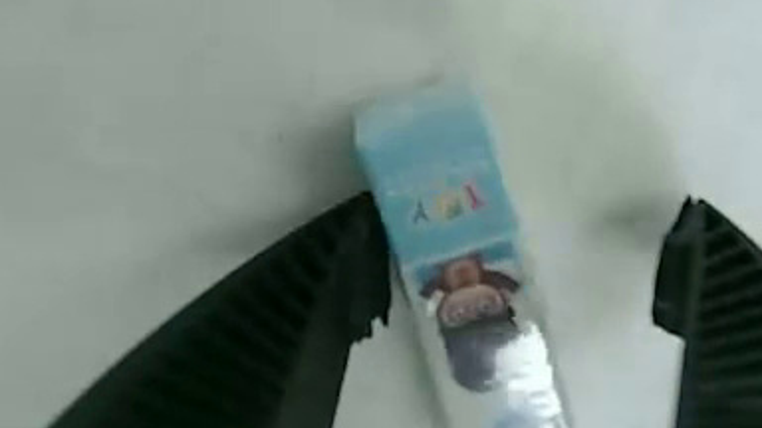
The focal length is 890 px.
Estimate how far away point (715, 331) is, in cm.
10.1
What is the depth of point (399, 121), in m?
0.116
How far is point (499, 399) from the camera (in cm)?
12.2
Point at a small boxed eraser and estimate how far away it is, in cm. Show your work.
Location: (423, 143)
Endpoints: (420, 333), (535, 296)
Apparent size = sqrt((535 - 420)^2 + (333 - 296)^2) = 121 px
Real size ≈ 1.6 cm
Depth = focal length * real size / apparent size = 890 * 1.6 / 121 = 11.8 cm
